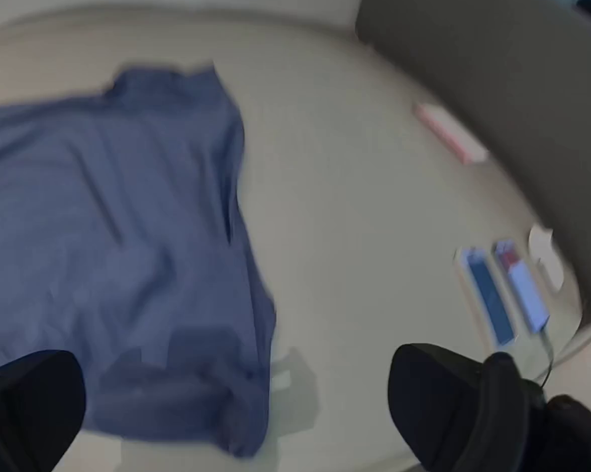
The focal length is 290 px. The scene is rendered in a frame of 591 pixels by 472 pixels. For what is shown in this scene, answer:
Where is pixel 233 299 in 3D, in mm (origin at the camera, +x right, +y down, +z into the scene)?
(-52, 55, 241)

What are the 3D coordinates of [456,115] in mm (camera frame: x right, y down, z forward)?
(517, -355, 765)

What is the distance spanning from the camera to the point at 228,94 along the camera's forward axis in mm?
454

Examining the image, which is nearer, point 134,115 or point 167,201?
point 167,201

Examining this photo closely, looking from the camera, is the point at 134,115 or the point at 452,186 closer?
the point at 134,115

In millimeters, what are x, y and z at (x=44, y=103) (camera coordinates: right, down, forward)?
(-405, -221, 309)

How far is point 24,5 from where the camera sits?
0.549 meters

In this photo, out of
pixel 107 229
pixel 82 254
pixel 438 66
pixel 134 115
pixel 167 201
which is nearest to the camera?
pixel 82 254

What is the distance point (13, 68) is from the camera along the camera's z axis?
0.361 m

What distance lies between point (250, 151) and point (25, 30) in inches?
42.74

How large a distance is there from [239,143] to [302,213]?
13.4 centimetres

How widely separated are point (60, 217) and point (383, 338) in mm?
354

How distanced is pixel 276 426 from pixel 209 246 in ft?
0.566

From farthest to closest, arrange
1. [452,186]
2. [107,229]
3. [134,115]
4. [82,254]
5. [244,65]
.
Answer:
[244,65] > [452,186] > [134,115] > [107,229] > [82,254]

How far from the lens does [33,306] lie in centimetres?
17.3

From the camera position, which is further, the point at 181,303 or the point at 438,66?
the point at 438,66

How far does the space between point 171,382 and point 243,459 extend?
0.270ft

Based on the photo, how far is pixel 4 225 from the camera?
7.63 inches

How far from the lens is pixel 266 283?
26.3 centimetres

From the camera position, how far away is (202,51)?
0.558 metres

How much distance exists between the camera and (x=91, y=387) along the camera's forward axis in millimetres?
160

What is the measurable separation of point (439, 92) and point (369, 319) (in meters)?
0.869

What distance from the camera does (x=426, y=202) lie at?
0.423 m
